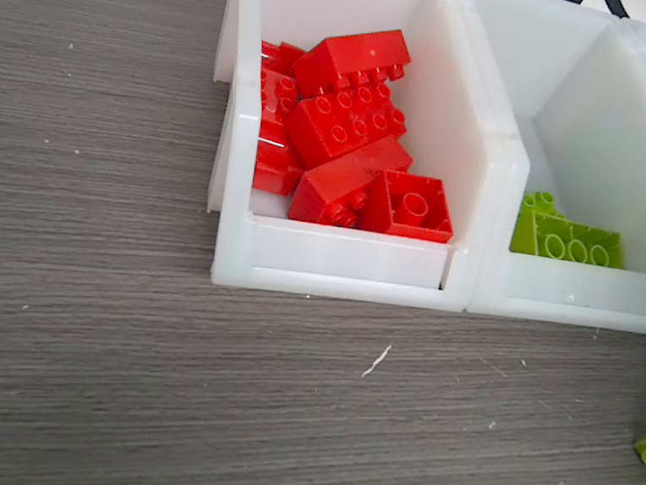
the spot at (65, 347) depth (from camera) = 22.6 cm.
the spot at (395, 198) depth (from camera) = 28.1 cm.
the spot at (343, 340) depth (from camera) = 27.0 cm.
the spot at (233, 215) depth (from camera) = 22.7 cm.
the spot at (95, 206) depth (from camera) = 26.5 cm.
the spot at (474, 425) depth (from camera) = 27.0 cm.
